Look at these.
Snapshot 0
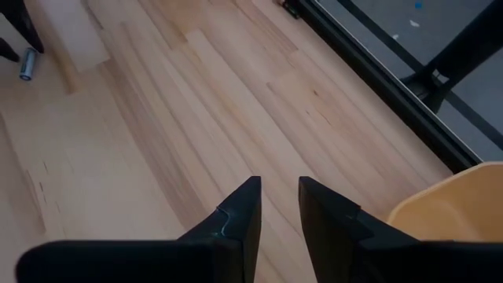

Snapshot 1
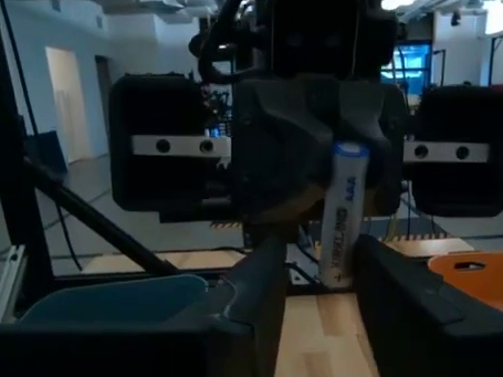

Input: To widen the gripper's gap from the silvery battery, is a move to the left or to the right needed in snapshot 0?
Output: Right.
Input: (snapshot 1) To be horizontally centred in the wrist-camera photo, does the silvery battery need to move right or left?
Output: Left.
